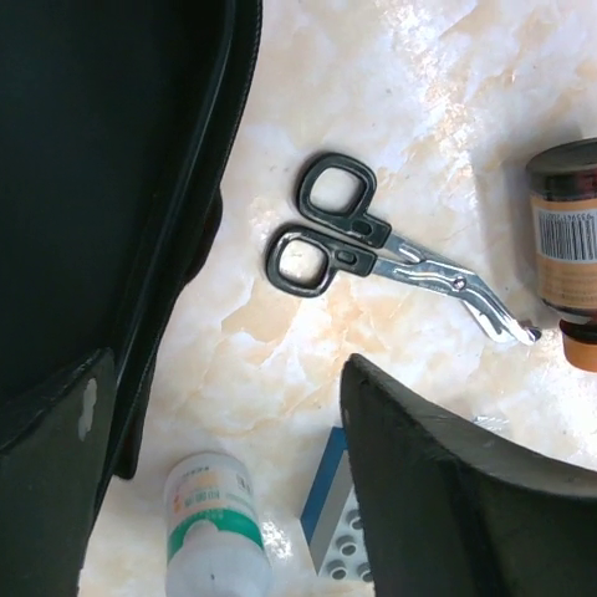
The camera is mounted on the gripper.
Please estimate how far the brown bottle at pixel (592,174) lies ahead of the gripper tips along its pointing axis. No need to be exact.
8 cm ahead.
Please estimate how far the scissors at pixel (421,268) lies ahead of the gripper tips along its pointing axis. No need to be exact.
9 cm ahead.
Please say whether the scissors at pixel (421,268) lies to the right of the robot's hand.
yes
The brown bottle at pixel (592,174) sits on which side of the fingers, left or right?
Hmm, right.
